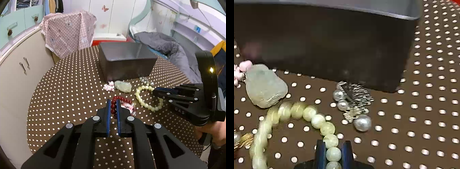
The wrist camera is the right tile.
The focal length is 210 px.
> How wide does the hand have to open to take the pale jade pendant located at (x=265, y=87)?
29 millimetres.
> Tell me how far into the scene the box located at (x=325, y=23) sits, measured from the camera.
124 millimetres.
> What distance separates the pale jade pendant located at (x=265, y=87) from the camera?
158 millimetres.
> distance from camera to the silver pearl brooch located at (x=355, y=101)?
153 millimetres.
